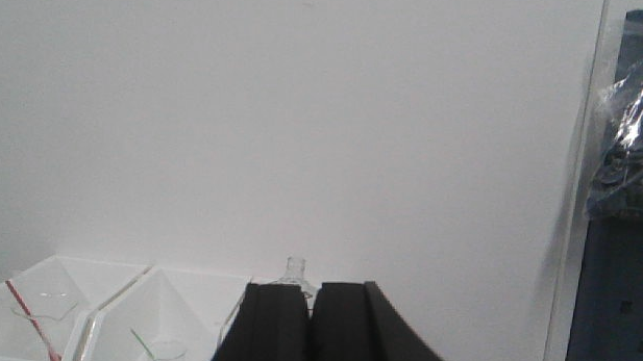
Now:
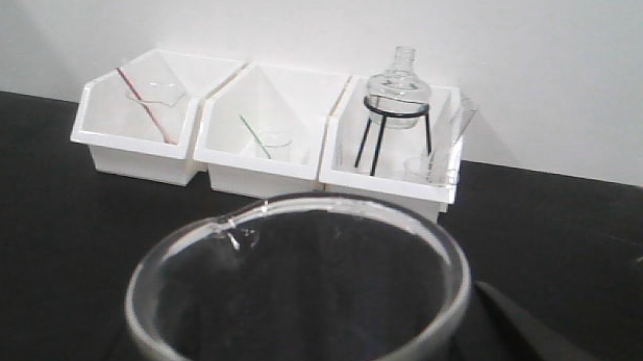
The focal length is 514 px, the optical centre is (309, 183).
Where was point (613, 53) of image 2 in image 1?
[484, 256]
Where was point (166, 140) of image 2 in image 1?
[50, 357]
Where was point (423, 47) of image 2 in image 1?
[318, 251]
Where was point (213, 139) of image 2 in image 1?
[99, 356]
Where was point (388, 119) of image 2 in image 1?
hidden
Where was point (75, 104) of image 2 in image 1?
out of view
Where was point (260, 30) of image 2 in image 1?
[163, 237]
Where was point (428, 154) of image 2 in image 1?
hidden
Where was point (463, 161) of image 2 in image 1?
out of view
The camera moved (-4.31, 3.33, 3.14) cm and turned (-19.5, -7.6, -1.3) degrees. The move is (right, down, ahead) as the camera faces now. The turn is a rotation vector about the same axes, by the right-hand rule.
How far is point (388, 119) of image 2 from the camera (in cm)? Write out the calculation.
In image 1: hidden, so can't triangulate
Depth by eye ≈ 60.7 cm
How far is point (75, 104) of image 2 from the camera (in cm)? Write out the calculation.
In image 1: out of view, so can't triangulate
Depth by eye ≈ 87.9 cm
